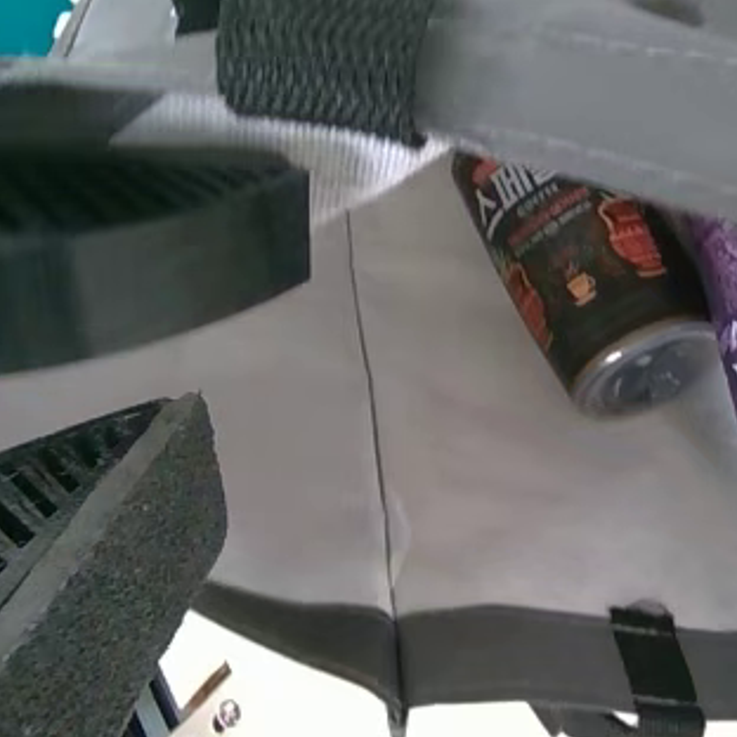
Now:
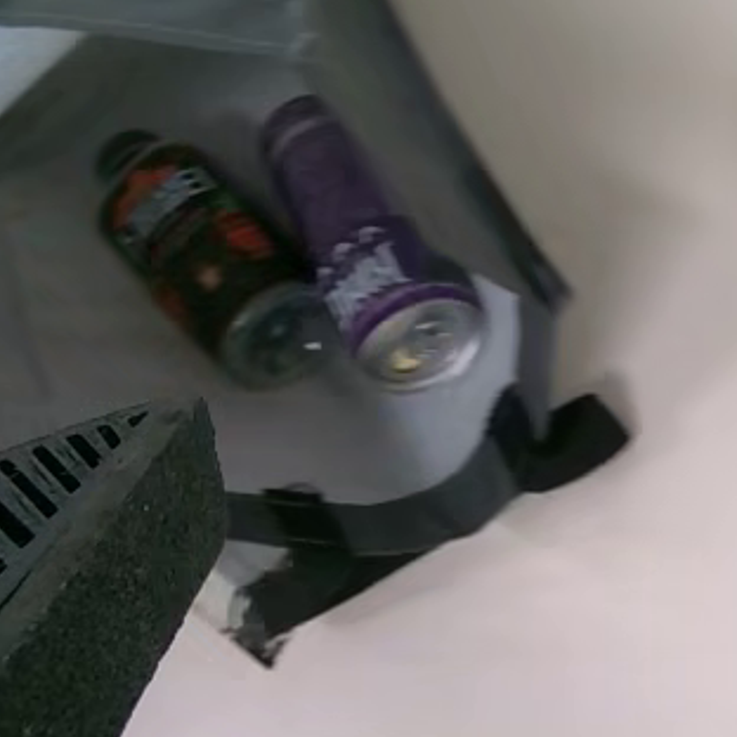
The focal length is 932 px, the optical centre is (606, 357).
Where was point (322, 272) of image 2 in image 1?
[736, 330]
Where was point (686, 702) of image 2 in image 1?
out of view
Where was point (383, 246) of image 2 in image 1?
out of view
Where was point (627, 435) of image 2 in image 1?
out of view
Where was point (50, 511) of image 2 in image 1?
on the gripper
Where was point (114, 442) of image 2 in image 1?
on the gripper
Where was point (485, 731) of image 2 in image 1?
out of view
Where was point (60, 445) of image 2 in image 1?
on the gripper
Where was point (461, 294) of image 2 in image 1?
out of view
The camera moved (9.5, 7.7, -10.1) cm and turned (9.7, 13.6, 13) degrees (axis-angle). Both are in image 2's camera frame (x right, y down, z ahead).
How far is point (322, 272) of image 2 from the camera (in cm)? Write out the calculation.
In image 1: (736, 330)
Lens distortion: small
Corrected for the turn = (736, 330) rotated by (-9.7, -13.6, -13) degrees = (524, 484)
Parallax in y = 484 - 272 = 212 px
Pixels from centre = 484 - 357 = 127 px
Depth = (focal length × move down - pixels from centre × move ahead) / parallax = (932 × 7.7 - 127 × (-10.1)) / 212 = (7176.4 - (-1282.7)) / 212 = 8459.1 / 212 = 39.9 cm
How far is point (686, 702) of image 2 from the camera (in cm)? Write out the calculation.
In image 1: out of view, so can't triangulate
Estimated depth ≈ 35.4 cm
